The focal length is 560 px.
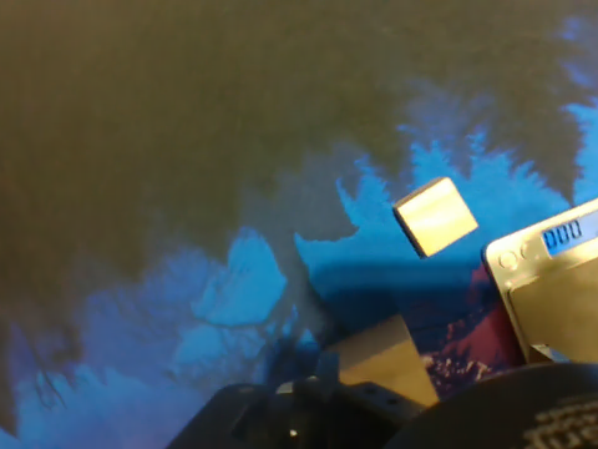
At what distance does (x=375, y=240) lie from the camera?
31.1cm

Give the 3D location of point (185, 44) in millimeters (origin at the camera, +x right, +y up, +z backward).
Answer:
(-61, 97, -311)

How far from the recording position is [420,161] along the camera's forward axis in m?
0.307

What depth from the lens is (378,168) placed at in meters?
0.309

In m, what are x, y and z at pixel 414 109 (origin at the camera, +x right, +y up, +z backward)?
(0.063, 0.063, -0.305)

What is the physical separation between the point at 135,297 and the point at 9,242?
7.5 cm

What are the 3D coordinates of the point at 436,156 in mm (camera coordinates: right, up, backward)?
(76, 37, -306)

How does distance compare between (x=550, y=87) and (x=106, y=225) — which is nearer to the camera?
(x=550, y=87)

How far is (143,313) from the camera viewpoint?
1.064ft

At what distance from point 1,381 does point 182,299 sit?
0.371ft

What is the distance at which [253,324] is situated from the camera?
0.320 metres

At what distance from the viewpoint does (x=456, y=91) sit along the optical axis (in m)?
0.302

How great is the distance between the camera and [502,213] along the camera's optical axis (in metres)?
0.305

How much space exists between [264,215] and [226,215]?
2.1 cm

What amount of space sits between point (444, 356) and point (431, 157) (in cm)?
11.2

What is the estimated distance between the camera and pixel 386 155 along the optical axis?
308 millimetres

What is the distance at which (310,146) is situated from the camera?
31.0 cm

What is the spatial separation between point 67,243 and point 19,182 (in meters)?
0.042

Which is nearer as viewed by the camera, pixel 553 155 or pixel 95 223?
pixel 553 155

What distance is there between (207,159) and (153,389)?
134 millimetres
